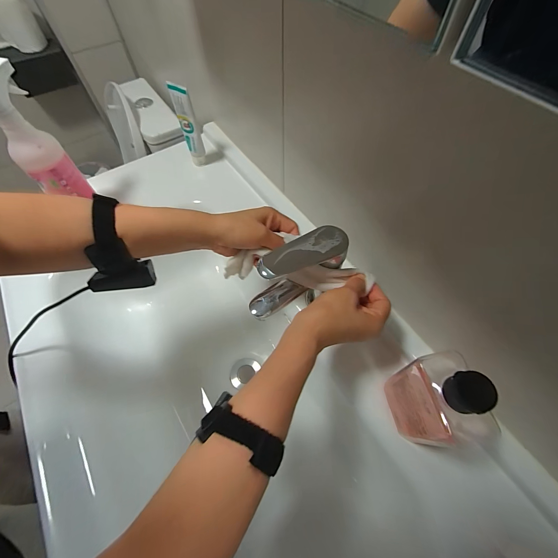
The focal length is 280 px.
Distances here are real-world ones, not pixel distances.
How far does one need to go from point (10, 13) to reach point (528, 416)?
1822 mm

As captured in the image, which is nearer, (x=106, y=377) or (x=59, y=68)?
(x=106, y=377)

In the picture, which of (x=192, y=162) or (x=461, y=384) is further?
(x=192, y=162)

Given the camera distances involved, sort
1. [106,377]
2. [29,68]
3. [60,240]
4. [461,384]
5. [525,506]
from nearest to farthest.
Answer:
[461,384]
[60,240]
[525,506]
[106,377]
[29,68]

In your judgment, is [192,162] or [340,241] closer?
[340,241]

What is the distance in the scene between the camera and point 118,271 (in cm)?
32.7

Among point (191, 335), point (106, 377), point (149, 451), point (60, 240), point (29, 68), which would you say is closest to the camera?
point (60, 240)

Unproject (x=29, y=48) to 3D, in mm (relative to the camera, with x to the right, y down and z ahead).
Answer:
(-922, -850, 1025)

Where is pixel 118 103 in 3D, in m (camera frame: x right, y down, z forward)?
(-0.550, -0.602, 0.954)

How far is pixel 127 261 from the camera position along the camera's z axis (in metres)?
0.312

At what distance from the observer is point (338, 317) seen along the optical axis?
0.273 metres

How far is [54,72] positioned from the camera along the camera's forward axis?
1.077 metres

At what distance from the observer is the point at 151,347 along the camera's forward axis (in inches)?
21.27

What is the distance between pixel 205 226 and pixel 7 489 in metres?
0.484

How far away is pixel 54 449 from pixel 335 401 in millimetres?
431

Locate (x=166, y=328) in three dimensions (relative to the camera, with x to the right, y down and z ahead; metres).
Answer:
(-0.229, 0.102, 0.566)

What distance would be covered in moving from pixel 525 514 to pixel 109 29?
1624mm

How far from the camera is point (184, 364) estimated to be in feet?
1.753

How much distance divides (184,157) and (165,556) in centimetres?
64.9

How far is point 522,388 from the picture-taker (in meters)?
0.463

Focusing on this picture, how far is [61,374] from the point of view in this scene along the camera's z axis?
43.5cm

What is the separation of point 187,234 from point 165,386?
1.054 ft

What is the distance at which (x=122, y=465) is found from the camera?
41.0cm
